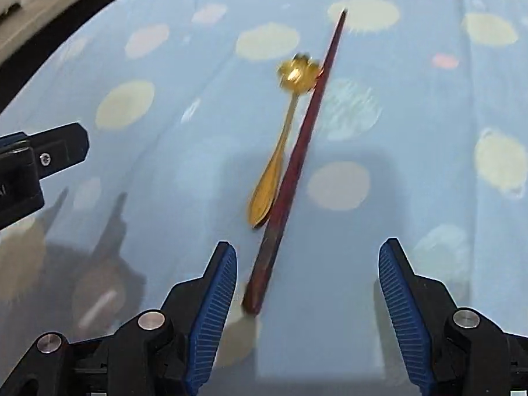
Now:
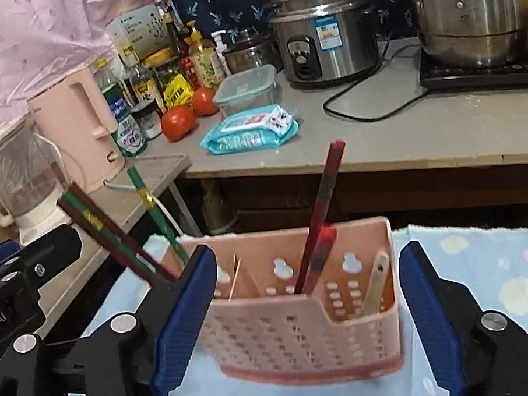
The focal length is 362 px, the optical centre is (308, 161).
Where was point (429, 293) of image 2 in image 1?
on the gripper
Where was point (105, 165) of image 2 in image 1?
out of view
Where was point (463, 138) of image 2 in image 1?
out of view
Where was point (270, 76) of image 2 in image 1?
out of view
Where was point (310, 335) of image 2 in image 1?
out of view
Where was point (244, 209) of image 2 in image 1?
out of view
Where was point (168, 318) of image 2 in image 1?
on the gripper
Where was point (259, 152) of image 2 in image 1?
out of view
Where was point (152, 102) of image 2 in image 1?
out of view
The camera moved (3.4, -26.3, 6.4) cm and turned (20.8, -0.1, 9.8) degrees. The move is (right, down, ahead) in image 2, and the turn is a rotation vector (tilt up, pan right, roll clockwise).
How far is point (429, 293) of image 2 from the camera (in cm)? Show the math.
Match in image 1: it moves with the camera, so can't triangulate
Estimated depth ≈ 9.0 cm
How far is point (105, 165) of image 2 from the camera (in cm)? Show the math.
Match in image 1: out of view, so can't triangulate
Estimated depth ≈ 68.6 cm
